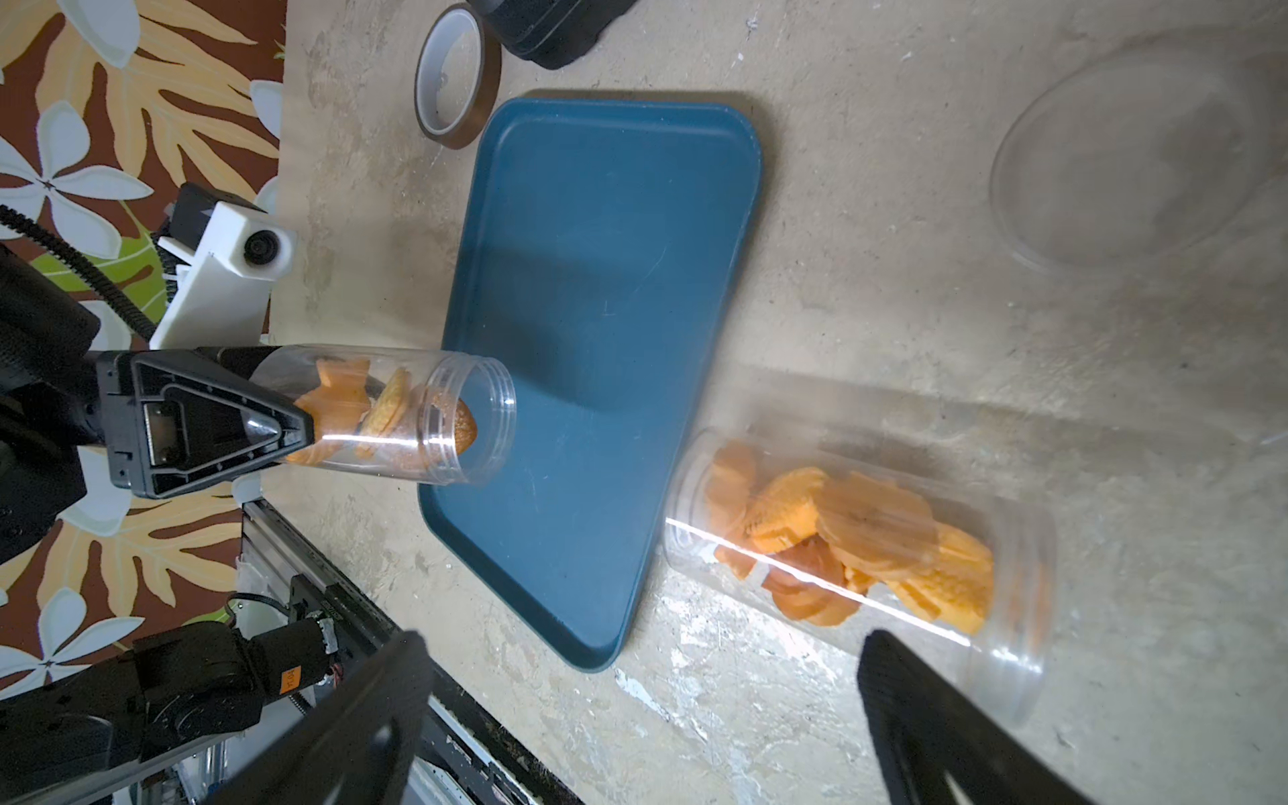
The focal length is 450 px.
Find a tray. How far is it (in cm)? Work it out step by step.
Pixel: (614, 191)
Edges: (500, 596), (636, 102)
Apparent size = sqrt((636 - 500)^2 + (596 - 102)^2) = 512 px
True size: about 30.9 cm
Depth = focal length * true size / apparent size = 450 * 30.9 / 512 = 27.2 cm
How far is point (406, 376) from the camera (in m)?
0.220
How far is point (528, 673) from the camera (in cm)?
32.4
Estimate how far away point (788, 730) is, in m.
0.220
